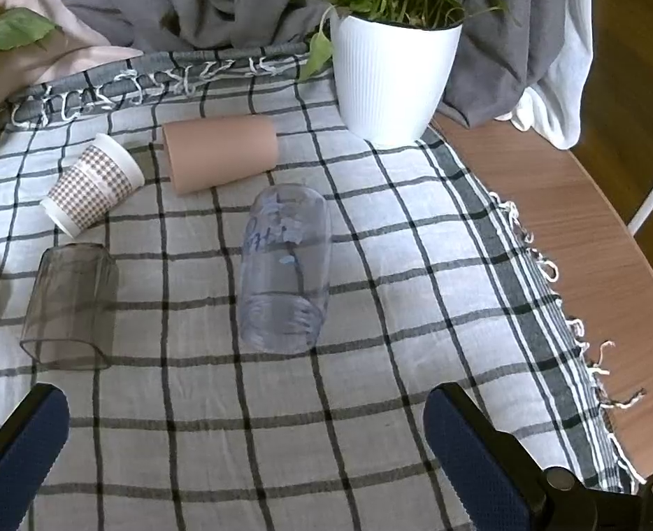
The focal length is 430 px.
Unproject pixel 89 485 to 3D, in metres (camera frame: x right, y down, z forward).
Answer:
(-0.163, 0.162, 0.247)

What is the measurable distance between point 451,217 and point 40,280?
37.9 centimetres

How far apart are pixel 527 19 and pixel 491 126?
0.17 metres

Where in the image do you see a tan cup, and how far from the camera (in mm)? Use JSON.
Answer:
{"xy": [221, 153], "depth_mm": 386}

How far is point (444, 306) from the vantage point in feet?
1.18

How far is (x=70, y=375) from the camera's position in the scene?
29.5cm

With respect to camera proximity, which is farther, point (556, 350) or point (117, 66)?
point (117, 66)

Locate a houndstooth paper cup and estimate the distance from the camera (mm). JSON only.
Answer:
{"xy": [92, 192], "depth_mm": 354}

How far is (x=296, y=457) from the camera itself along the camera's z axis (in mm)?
280

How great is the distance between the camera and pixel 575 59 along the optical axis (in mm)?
443

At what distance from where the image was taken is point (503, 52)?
437mm

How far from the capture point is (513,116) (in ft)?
1.74

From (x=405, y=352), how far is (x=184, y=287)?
0.629 feet

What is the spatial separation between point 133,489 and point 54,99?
1.681 feet

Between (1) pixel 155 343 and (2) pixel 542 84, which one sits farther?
(2) pixel 542 84

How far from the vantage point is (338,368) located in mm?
322

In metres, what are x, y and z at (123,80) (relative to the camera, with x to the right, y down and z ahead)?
(-0.263, -0.252, 0.493)

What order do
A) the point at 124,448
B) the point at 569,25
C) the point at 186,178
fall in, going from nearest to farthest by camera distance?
the point at 124,448 < the point at 186,178 < the point at 569,25

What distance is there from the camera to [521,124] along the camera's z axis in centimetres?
52.8

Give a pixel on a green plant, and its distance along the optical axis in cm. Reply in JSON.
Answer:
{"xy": [393, 75], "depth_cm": 39.6}

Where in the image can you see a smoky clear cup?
[69, 308]
